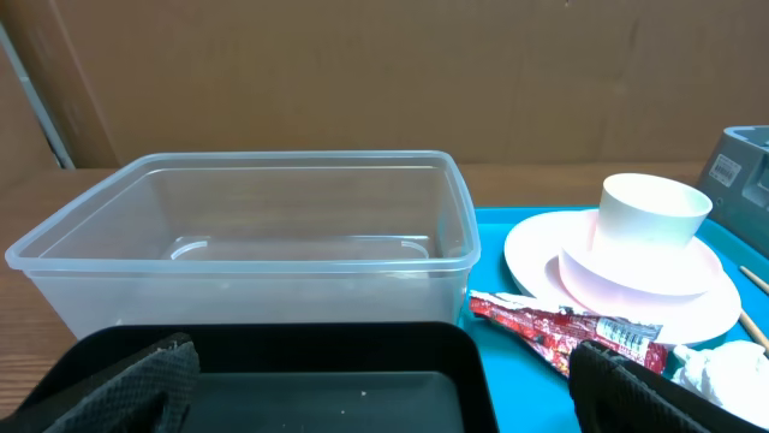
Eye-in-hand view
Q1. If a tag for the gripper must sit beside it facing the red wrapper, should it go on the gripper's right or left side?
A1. right

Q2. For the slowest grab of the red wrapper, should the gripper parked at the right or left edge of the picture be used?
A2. left

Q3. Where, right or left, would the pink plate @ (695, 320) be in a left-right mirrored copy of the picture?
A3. left

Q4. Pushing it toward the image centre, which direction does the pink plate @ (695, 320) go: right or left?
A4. left

